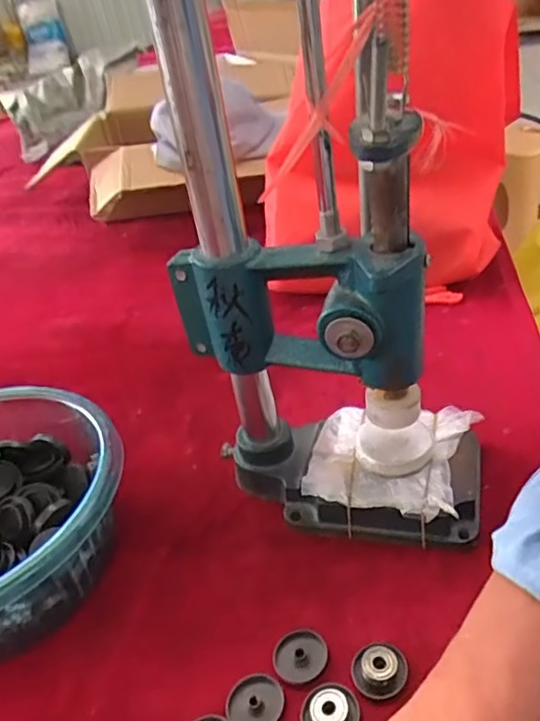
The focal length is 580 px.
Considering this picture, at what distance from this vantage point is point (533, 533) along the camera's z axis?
281mm

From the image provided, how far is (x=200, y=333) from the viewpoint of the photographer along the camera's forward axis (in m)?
0.411

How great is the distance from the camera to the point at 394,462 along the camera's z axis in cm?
41.0

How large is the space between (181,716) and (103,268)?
2.110 feet

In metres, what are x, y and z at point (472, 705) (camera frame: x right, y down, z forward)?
(0.089, 0.152, 0.237)

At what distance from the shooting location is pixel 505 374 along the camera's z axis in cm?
56.5

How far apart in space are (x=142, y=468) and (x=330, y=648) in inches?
9.46

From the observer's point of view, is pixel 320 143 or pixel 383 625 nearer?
pixel 320 143

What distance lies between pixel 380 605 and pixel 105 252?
712mm

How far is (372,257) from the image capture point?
1.078ft

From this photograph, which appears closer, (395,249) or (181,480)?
(395,249)

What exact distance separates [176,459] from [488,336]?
1.160 ft

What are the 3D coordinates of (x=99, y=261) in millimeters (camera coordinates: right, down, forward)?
(-240, -139, 880)

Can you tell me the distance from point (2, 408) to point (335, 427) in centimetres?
27.4

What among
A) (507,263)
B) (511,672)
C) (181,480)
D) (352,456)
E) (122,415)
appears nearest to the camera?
(511,672)

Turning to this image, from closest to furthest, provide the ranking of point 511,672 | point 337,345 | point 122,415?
point 511,672 < point 337,345 < point 122,415

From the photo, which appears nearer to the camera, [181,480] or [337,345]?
[337,345]

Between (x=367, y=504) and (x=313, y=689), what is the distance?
0.413ft

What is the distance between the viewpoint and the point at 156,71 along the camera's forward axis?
1.476 meters

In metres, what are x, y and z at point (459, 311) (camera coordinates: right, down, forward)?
(0.220, -0.056, 0.647)

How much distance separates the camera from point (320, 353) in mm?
398

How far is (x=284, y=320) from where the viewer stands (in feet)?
2.231

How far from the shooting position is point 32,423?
504 millimetres
